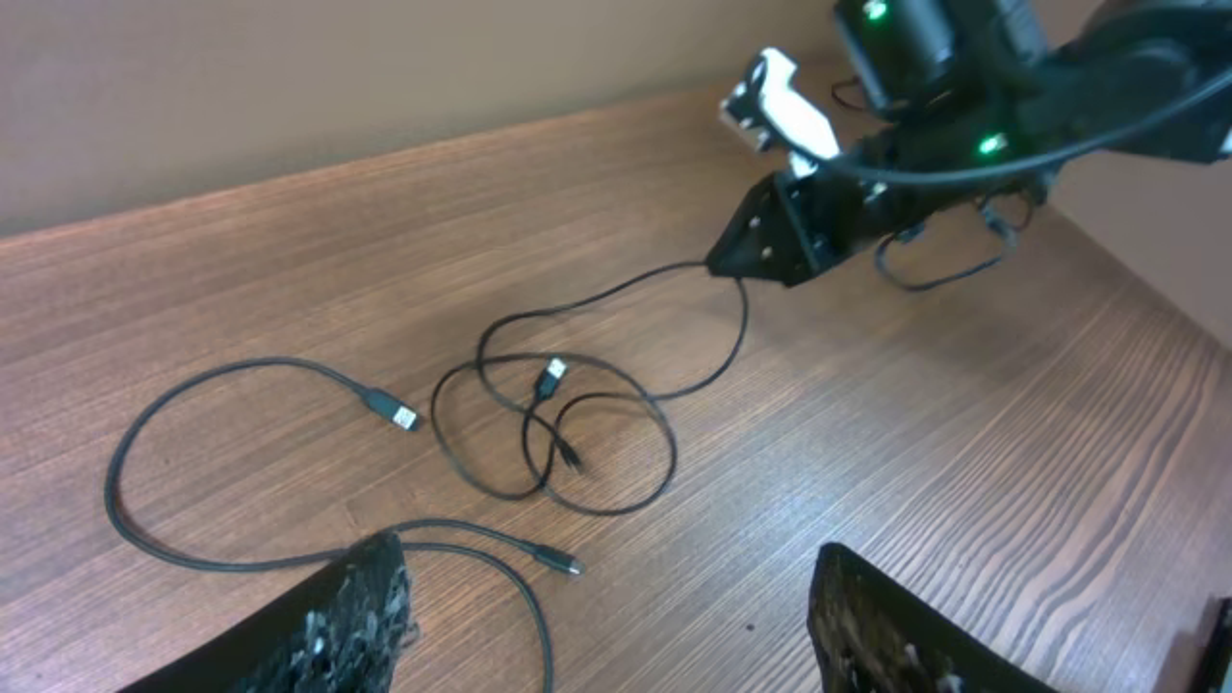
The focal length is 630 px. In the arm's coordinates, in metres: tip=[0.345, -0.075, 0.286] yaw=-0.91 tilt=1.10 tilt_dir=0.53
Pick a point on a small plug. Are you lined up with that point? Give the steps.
Small plug: at (382, 403)
Where the gripper would land if lowered straight down: below the picture
Error right in the picture: about -0.088 m
Error up in the picture: about 0.186 m
Picture right, in the arm's axes = (cos(yaw), sin(yaw)) = (cos(-0.91), sin(-0.91)) = (0.614, -0.790)
Picture up, in the arm's axes = (-sin(yaw), cos(yaw)) = (0.790, 0.614)
Move = error right * picture right + error up * picture up = -0.088 * (0.614, -0.790) + 0.186 * (0.790, 0.614) = (0.093, 0.184) m
New position = tip + move = (0.345, -0.075) + (0.093, 0.184) = (0.438, 0.109) m
Distance to move = sqrt(0.093^2 + 0.184^2) = 0.206 m
Lined up (within 0.02 m)? 0.206 >= 0.02, so no
